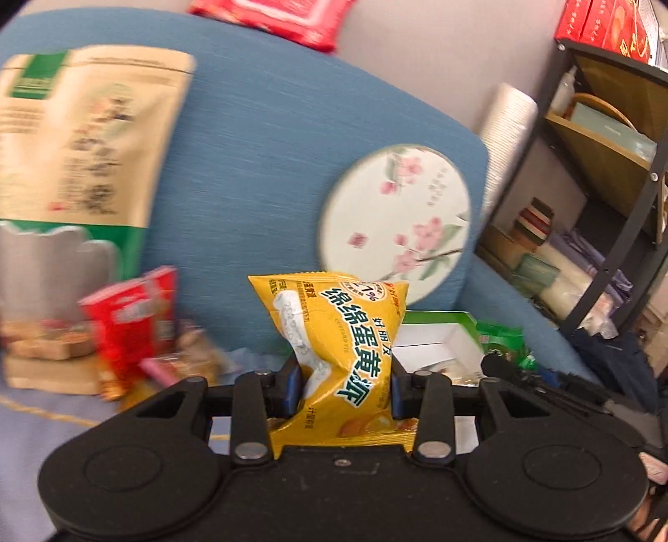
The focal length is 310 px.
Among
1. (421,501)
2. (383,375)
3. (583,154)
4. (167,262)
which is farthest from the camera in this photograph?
(583,154)

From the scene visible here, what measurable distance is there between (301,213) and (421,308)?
22.2 cm

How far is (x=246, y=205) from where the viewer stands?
0.893ft

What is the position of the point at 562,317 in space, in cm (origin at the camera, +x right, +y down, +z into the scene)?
(48.4, 6.9, 55.9)

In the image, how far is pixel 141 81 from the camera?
158 mm

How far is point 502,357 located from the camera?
199 mm

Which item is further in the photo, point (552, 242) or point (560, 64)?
point (552, 242)

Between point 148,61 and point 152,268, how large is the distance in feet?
0.598

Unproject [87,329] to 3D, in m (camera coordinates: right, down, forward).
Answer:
(-0.204, 0.035, 0.184)

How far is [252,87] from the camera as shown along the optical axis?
9.34 inches

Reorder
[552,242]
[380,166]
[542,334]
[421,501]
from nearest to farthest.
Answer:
[421,501]
[380,166]
[542,334]
[552,242]

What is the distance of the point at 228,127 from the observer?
0.240 metres

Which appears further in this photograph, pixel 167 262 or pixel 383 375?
pixel 167 262

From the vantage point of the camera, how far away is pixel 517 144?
427 mm

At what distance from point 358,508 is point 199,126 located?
28.7cm

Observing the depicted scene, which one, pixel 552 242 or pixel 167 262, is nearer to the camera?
pixel 167 262

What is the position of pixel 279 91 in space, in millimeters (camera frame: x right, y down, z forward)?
(-61, -186, 250)

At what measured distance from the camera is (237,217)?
272mm

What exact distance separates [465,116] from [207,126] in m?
0.408

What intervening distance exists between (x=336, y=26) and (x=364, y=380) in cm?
34.5

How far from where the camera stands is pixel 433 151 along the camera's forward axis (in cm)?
30.6

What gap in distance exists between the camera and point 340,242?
320mm

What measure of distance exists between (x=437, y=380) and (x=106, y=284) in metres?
0.242
